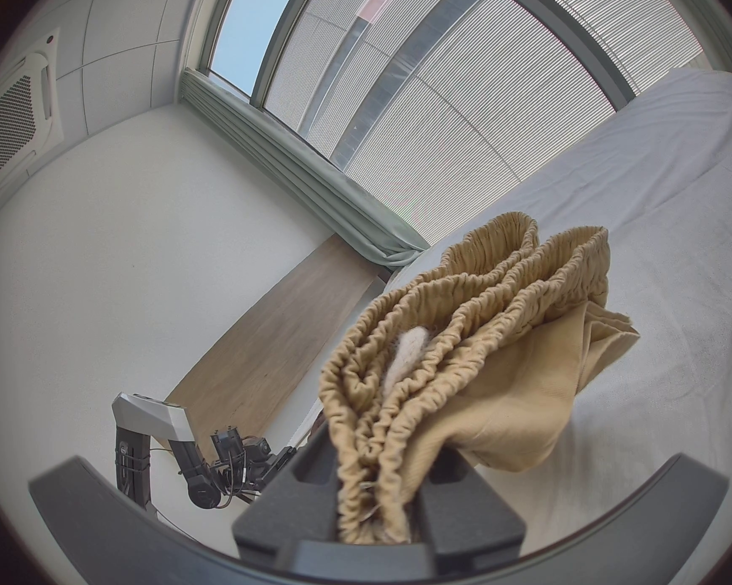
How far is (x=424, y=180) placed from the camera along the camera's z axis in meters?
1.094

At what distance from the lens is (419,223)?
126.7cm

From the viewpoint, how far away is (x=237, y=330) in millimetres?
891

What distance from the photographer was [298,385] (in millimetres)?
917

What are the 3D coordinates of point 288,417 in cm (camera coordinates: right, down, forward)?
(-33.2, 53.2, 83.3)

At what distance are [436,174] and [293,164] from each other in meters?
0.860

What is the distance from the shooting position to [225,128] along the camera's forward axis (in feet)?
3.926

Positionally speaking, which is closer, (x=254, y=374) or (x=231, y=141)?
(x=254, y=374)

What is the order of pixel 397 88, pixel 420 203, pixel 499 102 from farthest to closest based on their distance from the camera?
pixel 420 203, pixel 397 88, pixel 499 102

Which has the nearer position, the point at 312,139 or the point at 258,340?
the point at 258,340

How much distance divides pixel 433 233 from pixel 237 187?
1.306m

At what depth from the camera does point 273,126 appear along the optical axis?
1112mm

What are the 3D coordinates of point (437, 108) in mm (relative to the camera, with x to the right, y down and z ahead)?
(339, -891, 824)

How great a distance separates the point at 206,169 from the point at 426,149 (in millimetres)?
1403

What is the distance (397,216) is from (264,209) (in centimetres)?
83.7

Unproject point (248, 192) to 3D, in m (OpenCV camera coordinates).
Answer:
(-0.781, -0.647, 1.257)

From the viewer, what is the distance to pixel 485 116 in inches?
29.64

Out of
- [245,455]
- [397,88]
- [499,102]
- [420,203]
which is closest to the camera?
[245,455]

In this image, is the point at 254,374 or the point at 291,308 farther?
the point at 291,308

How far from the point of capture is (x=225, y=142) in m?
1.309

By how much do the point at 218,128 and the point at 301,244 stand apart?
123.9cm

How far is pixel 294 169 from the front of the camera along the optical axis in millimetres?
1213

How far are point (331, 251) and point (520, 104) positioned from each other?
1280 mm
